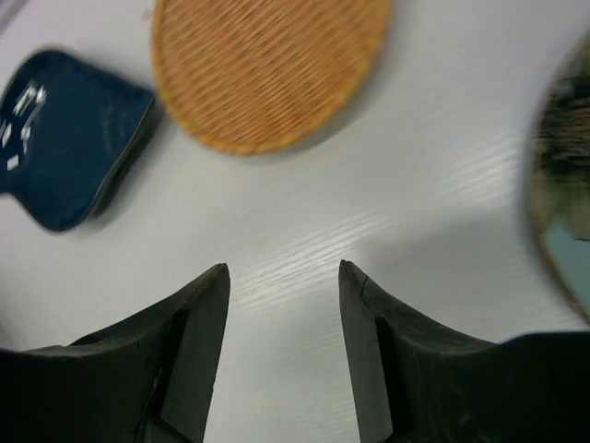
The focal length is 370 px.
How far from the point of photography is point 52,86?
32.6cm

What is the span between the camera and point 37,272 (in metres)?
0.369

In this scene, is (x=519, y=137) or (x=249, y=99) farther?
(x=249, y=99)

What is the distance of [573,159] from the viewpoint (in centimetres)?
17.1

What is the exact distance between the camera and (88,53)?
0.338 meters

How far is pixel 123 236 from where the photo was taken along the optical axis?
0.317 metres

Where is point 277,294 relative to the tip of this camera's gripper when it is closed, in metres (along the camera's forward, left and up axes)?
(0.104, 0.008, -0.030)

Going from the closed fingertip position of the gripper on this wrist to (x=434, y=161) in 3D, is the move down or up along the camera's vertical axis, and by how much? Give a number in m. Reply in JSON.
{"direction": "up", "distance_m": 0.055}

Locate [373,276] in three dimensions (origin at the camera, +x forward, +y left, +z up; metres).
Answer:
(0.223, -0.047, -0.032)

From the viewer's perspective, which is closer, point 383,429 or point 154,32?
point 383,429

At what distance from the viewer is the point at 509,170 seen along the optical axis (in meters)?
0.192

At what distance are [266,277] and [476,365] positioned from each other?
0.221 meters

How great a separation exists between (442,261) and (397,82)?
10.9 centimetres

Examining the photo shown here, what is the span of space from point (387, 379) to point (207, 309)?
2.32 inches

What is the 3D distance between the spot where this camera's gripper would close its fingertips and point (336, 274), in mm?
90

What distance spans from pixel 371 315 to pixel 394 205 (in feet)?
0.454

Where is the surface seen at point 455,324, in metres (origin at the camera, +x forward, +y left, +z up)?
(0.204, -0.090, -0.056)

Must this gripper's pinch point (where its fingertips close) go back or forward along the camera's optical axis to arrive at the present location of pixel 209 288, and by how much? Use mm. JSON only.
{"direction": "back", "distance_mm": 37}

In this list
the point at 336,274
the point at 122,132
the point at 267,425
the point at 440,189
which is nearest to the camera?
the point at 440,189

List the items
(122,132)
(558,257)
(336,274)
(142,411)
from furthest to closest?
(122,132) → (336,274) → (558,257) → (142,411)

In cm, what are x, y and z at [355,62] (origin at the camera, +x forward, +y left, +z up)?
(20.8, -3.4, 9.3)

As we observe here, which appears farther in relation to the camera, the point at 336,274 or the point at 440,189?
the point at 336,274

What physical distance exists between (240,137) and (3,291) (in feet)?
1.136

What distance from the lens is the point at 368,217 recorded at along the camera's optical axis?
0.225 meters

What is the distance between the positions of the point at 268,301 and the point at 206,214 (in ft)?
0.268

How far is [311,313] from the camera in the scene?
241 mm

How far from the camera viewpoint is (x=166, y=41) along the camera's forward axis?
0.270 meters
